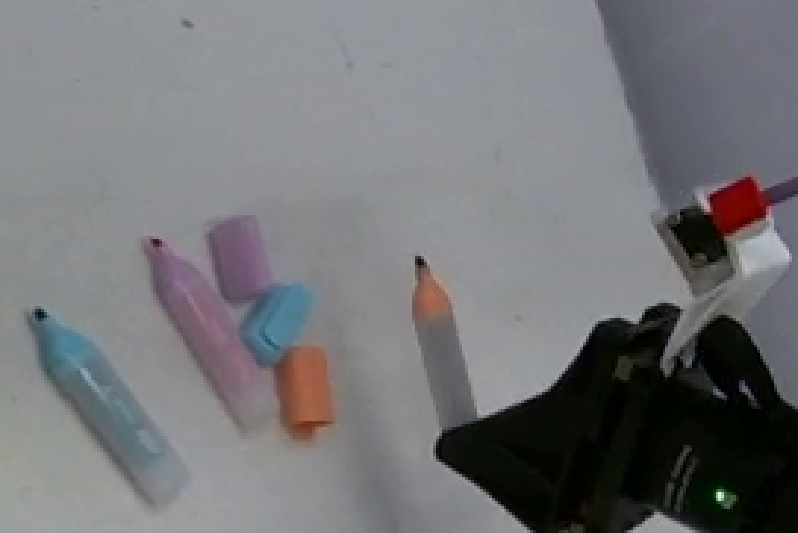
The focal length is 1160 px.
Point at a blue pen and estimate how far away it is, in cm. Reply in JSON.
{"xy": [80, 369], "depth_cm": 51.1}
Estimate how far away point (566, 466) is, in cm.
49.9
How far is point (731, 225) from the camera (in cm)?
45.2
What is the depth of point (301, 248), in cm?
62.0
